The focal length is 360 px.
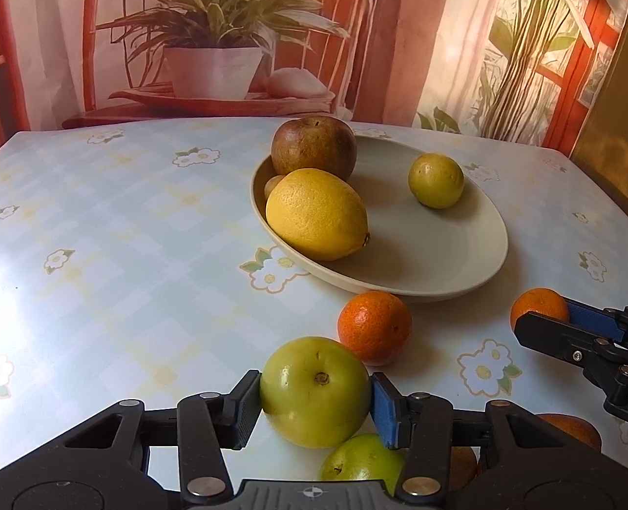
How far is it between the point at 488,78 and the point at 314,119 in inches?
17.24

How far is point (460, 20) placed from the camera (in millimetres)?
451

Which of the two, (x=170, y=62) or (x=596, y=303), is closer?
(x=596, y=303)

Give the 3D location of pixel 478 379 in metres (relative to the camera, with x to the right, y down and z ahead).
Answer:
(0.097, 0.071, 0.190)

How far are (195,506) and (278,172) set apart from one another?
0.809ft

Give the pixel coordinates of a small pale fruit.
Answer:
[273, 184]

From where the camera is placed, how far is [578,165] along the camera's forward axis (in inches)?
24.88

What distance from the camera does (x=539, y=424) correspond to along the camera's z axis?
2.90 inches

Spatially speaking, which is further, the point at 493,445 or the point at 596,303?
the point at 596,303

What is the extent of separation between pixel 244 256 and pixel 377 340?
0.362 feet

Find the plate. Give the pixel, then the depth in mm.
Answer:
(443, 275), 243 mm

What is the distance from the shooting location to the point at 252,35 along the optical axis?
1.436 ft

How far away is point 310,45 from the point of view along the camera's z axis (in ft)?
1.51

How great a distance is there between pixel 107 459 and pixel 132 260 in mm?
190

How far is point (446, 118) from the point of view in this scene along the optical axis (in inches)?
22.93

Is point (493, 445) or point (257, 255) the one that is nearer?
point (493, 445)

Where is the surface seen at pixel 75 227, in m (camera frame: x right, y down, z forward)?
(-0.186, -0.026, 0.244)

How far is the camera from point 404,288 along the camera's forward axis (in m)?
0.23

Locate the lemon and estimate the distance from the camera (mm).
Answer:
(316,214), 203 mm

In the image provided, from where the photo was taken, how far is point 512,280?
256 millimetres
